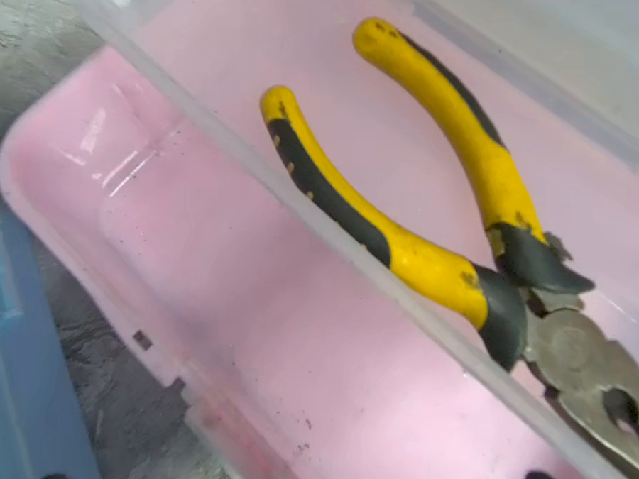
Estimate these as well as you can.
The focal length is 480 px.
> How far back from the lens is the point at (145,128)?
23.2 centimeters.
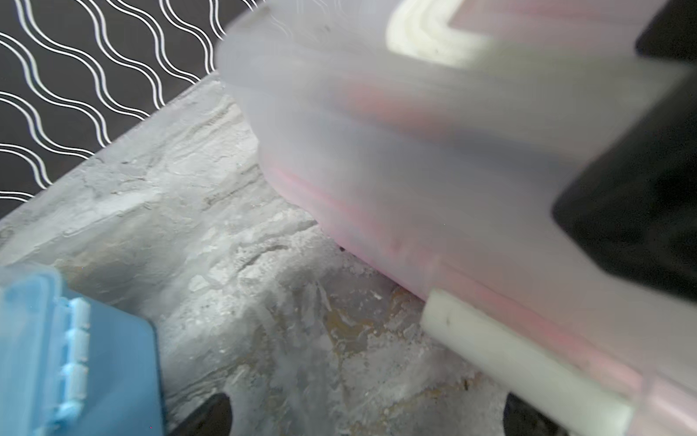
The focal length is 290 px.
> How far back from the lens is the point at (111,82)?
37.7 centimeters.
